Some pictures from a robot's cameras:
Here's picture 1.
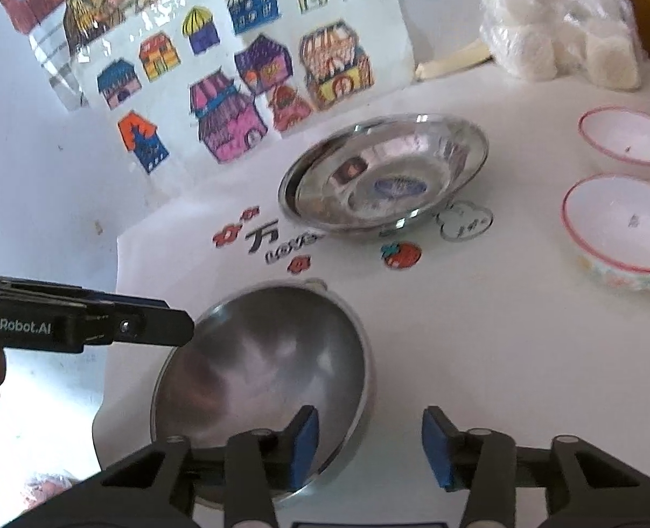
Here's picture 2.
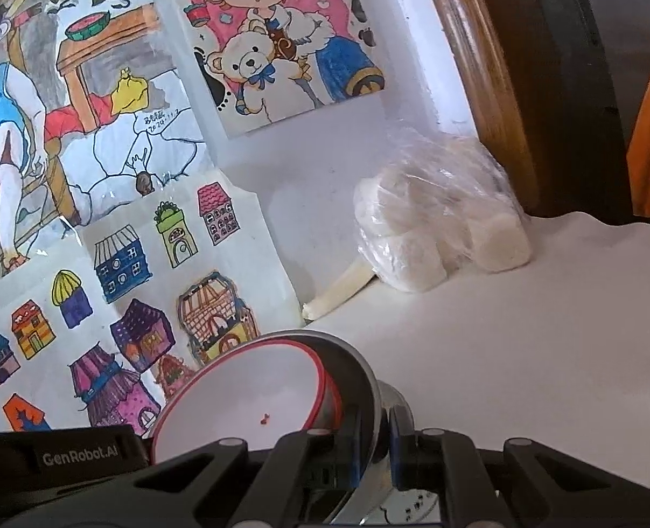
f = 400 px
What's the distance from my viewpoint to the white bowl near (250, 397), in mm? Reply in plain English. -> It's roughly 172mm from the lens.
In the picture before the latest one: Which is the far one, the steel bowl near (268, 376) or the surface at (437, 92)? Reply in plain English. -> The surface at (437, 92) is farther.
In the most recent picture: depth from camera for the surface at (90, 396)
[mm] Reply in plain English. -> I'd say 344mm.
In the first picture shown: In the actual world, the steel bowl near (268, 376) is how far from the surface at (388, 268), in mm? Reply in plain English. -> My estimate is 122mm.
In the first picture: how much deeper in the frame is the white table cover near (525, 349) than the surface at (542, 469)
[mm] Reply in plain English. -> Roughly 120mm.
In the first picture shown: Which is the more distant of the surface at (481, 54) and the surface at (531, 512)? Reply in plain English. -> The surface at (481, 54), I'd say.
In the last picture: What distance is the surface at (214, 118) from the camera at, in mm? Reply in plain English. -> The camera is 403mm from the surface at (214, 118).
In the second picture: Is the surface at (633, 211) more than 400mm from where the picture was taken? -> Yes.
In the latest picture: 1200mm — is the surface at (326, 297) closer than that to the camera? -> Yes.
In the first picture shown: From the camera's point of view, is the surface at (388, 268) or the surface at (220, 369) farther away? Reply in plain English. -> My answer is the surface at (388, 268).
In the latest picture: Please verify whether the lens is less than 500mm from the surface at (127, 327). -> Yes.
